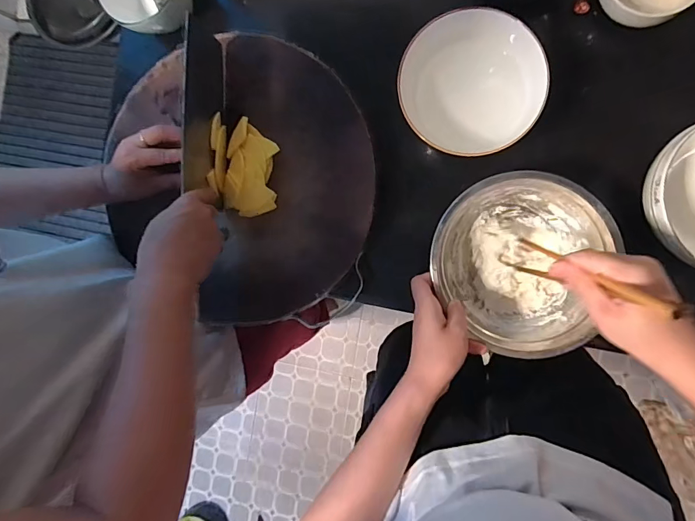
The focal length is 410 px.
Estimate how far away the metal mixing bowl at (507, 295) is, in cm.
46.6
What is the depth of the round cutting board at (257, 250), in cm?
51.9
